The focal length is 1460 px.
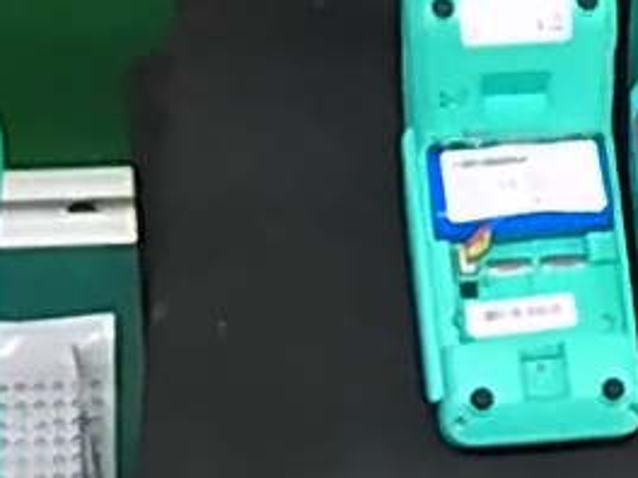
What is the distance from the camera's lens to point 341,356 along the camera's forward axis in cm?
54.3

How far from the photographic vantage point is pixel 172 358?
553 millimetres

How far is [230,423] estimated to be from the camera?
21.12 inches

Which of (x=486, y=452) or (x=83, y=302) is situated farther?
(x=83, y=302)

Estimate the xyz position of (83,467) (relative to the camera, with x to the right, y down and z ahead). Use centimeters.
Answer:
(-10.6, 10.3, 66.3)

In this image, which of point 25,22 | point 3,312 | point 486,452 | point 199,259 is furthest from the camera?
point 25,22

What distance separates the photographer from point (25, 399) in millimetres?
669

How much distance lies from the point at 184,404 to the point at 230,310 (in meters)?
0.042

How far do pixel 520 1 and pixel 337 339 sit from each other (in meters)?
0.141

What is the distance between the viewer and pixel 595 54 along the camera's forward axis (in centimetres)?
52.8

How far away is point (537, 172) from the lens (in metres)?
0.539

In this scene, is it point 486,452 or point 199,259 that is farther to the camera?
point 199,259

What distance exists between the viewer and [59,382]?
672 mm

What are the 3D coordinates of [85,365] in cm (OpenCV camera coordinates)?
(-10.7, 5.8, 67.4)

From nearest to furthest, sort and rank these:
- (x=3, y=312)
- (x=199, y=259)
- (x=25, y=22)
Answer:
(x=199, y=259) < (x=3, y=312) < (x=25, y=22)

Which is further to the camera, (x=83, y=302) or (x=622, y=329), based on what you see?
(x=83, y=302)

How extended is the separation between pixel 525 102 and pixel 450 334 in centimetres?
9.0

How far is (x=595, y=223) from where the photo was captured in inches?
21.02

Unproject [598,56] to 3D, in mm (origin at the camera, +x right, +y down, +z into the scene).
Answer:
(102, -66, 528)

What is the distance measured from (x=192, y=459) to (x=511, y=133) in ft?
0.550

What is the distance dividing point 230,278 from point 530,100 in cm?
13.4

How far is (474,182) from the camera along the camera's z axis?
53.8 centimetres

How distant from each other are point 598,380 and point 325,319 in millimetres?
107
